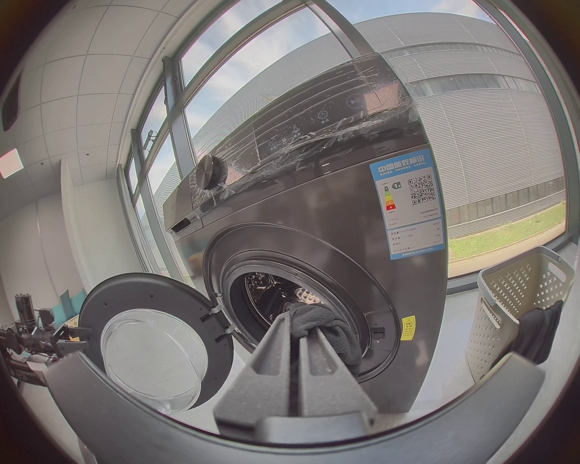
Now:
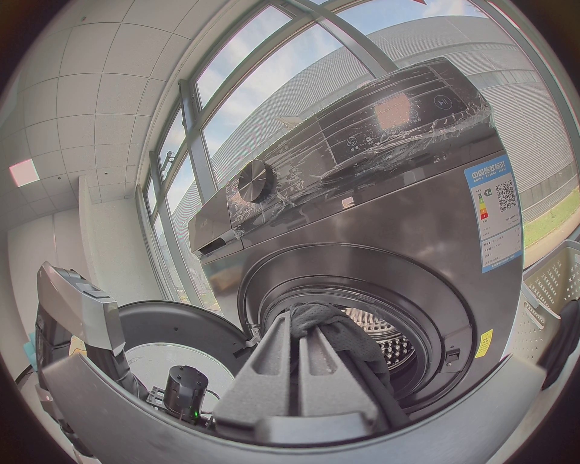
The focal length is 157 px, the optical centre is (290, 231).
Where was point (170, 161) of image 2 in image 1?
[152, 140]
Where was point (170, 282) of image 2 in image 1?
[153, 264]
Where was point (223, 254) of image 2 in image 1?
[189, 232]
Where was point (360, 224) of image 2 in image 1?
[279, 209]
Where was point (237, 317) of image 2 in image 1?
[204, 288]
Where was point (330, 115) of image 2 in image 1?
[261, 117]
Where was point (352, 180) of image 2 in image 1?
[272, 173]
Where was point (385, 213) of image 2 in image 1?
[297, 200]
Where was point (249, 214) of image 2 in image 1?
[204, 198]
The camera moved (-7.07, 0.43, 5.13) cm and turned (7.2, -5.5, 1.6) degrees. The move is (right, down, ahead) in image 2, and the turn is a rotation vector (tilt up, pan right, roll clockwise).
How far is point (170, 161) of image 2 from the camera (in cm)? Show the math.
Same point in image 1: (152, 140)
Lens distortion: too large to triangulate
Depth by eye ≈ 180.6 cm
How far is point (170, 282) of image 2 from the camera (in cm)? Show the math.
Same point in image 1: (153, 264)
Lens distortion: too large to triangulate
Depth by eye ≈ 295.6 cm
